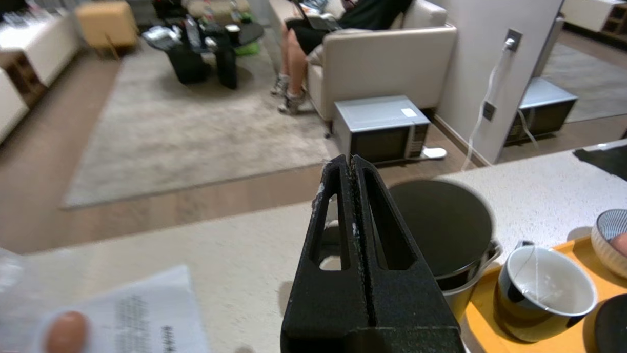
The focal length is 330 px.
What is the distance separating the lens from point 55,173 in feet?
6.662

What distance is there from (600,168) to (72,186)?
7.752ft

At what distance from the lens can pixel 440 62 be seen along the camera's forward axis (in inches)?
80.94

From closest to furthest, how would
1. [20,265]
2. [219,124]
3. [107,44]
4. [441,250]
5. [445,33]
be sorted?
[441,250] < [20,265] < [445,33] < [219,124] < [107,44]

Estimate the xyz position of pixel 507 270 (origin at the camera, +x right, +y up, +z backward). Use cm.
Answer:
(22.7, -10.9, -37.8)

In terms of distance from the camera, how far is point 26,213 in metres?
1.758

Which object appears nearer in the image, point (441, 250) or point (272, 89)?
point (441, 250)

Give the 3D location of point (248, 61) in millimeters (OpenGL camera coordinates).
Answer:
(-673, 1191, -3447)

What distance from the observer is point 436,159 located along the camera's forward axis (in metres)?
2.026

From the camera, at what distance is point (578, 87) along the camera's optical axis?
8.884 feet

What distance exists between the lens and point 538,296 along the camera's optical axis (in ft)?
1.221

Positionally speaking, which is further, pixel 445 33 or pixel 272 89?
pixel 272 89

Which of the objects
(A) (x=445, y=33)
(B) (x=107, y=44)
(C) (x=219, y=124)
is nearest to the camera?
(A) (x=445, y=33)

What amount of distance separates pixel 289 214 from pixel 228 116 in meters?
2.129

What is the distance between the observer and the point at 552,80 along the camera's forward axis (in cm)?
285.3

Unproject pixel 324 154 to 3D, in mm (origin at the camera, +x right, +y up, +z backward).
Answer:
(73, 140, -2130)

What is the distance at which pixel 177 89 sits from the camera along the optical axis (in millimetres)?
2962

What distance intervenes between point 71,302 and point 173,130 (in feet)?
6.951

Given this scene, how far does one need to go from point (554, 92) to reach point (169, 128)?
8.602 ft

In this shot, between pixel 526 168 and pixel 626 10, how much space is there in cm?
399.6

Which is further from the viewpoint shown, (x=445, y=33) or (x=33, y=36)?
(x=33, y=36)

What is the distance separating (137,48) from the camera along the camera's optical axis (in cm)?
382.5

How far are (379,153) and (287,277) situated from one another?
5.066 ft
